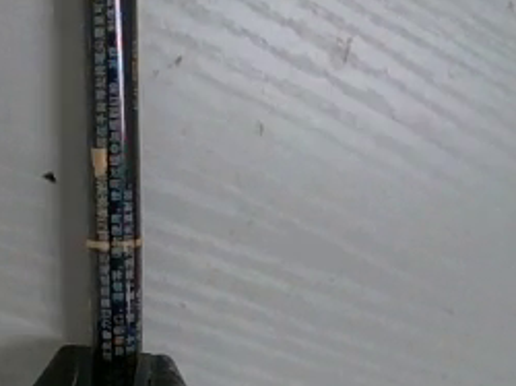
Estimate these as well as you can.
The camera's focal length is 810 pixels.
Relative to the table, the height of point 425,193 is 0 cm.
